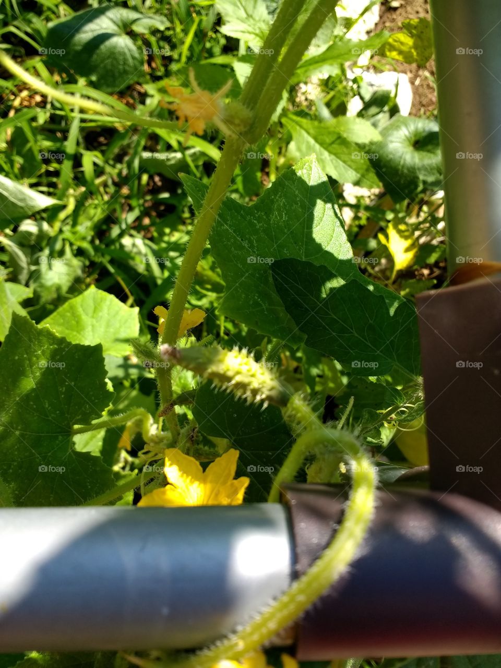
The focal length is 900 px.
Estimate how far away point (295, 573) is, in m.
0.213
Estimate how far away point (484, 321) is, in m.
0.232
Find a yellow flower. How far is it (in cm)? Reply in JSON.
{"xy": [199, 482], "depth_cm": 28.8}
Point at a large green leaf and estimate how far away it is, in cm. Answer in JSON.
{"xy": [274, 239], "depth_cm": 36.4}
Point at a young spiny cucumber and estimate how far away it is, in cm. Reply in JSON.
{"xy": [233, 372], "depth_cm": 24.1}
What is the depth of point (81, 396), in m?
0.357
